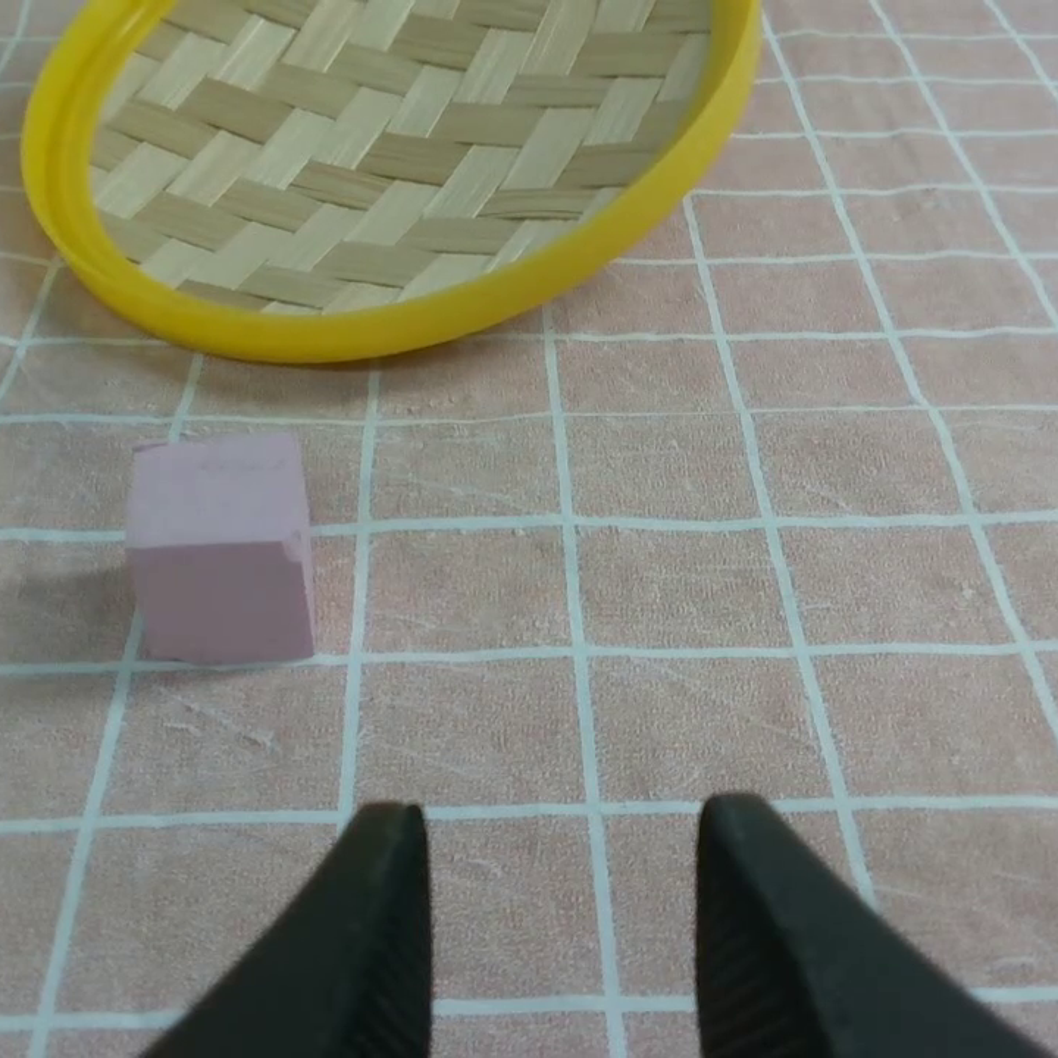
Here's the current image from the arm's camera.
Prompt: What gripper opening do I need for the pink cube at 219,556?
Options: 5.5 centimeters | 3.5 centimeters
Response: 3.5 centimeters

